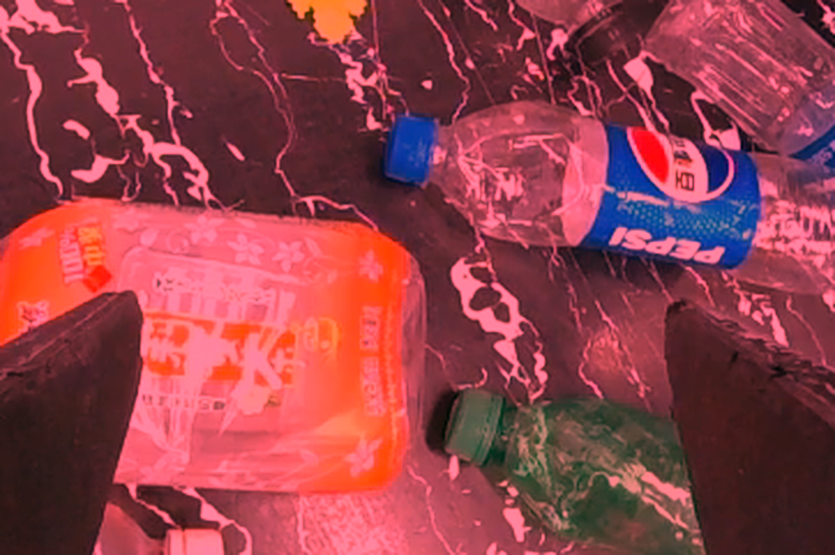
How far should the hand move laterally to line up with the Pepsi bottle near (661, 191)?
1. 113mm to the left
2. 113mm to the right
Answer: 2
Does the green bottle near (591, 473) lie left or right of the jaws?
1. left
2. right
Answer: 2
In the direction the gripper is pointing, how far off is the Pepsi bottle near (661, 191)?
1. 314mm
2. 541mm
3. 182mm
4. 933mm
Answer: 3
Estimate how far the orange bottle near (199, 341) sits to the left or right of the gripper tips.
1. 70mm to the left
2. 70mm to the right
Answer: 1
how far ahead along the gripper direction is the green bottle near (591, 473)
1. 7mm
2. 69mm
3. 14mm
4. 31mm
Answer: 2
